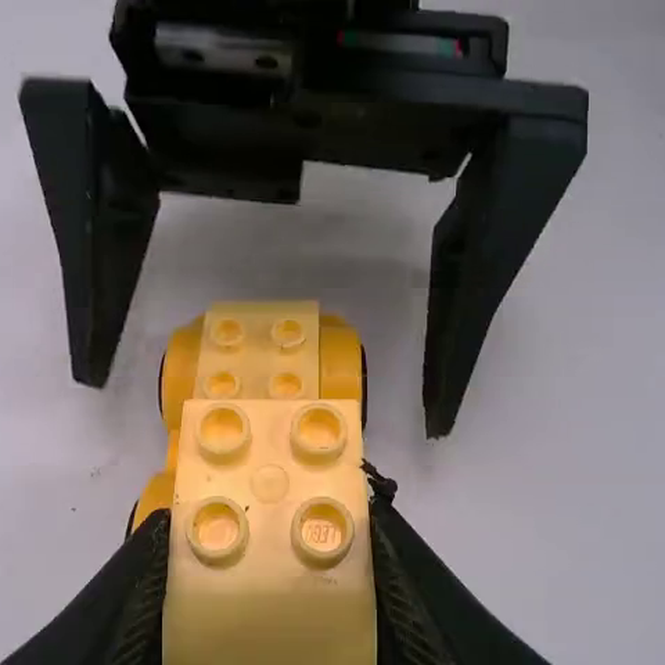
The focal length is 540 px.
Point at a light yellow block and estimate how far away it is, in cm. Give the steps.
Pixel: (270, 571)
Endpoints: (171, 532), (369, 532)
Size in pixels = 369 − 171 = 198 px
Real size ≈ 3.1 cm
Distance from the camera = focal length × real size ÷ size in pixels = 540 × 3.1 ÷ 198 = 8.5 cm
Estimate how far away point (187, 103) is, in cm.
14.7
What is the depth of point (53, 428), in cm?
17.7
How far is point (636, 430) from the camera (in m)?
0.167
